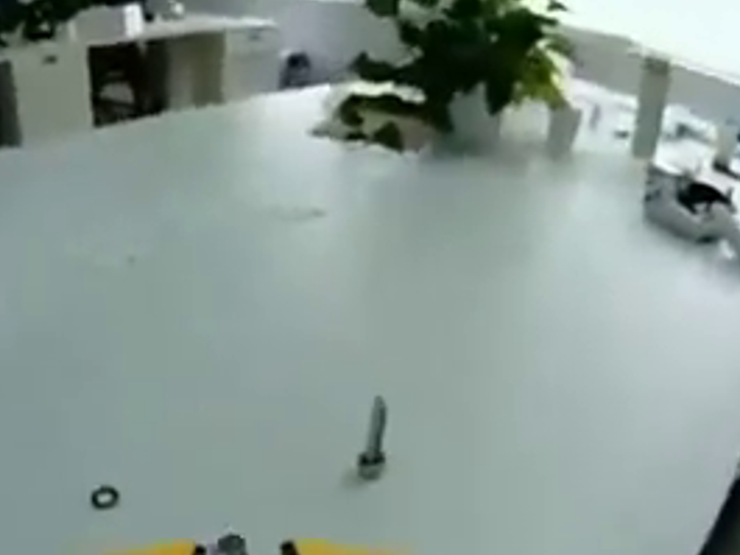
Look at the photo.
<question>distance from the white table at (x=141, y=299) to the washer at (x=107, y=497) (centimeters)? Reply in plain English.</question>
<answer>The white table at (x=141, y=299) and the washer at (x=107, y=497) are 25.0 centimetres apart.</answer>
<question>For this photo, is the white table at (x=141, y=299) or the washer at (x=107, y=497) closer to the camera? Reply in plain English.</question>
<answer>Between the white table at (x=141, y=299) and the washer at (x=107, y=497), the one closer to the camera is the washer.</answer>
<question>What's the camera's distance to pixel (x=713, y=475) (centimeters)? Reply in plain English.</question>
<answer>The range from the camera to pixel (x=713, y=475) is 39.9 centimetres.</answer>
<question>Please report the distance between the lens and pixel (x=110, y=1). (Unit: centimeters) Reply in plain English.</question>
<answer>As far as I can tell, pixel (x=110, y=1) is 314.1 centimetres from the camera.</answer>
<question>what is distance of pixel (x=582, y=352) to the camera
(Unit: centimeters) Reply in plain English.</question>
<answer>From where the picture was taken, pixel (x=582, y=352) is about 53.6 centimetres away.</answer>
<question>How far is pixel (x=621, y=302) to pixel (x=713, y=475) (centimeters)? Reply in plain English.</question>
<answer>Taking depth into account, pixel (x=621, y=302) and pixel (x=713, y=475) are 26.0 centimetres apart.</answer>
